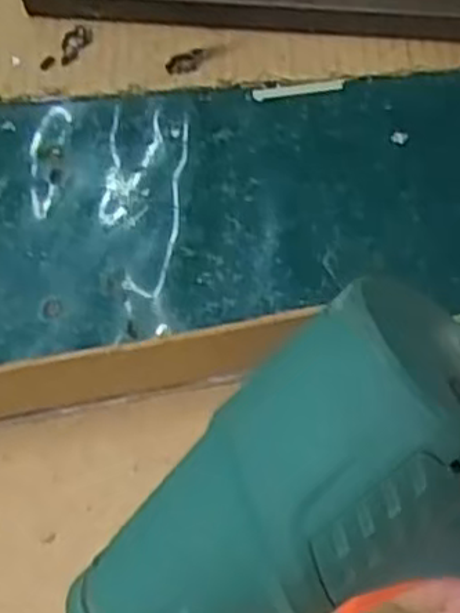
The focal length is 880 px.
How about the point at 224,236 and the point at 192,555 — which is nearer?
the point at 192,555

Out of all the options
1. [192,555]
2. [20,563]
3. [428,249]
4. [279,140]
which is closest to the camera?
[192,555]

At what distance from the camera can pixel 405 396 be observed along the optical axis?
0.443 feet

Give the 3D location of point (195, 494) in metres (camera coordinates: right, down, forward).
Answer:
(-0.006, 0.033, 0.156)

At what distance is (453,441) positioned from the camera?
0.439ft

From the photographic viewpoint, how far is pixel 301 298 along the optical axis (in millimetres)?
336

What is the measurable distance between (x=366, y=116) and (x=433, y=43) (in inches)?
1.75

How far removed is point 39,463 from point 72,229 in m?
0.10

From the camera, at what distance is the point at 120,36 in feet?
1.34

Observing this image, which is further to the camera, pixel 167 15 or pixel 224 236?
pixel 167 15

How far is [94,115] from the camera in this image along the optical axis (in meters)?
0.39

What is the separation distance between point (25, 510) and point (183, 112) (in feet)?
0.59

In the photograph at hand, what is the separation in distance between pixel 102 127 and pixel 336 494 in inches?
10.91

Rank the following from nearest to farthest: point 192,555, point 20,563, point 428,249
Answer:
point 192,555 → point 20,563 → point 428,249

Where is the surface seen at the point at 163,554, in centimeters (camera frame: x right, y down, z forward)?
(-1.2, 4.5, 15.9)

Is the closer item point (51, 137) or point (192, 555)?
point (192, 555)

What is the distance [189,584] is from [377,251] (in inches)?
8.38

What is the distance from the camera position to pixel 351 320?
0.472 ft

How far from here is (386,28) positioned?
389mm

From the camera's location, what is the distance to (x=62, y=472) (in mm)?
308

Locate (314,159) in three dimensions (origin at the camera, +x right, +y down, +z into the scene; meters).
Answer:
(0.035, -0.060, 0.368)

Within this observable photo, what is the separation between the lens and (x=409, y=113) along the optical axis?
0.38 m

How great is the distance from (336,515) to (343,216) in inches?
8.85
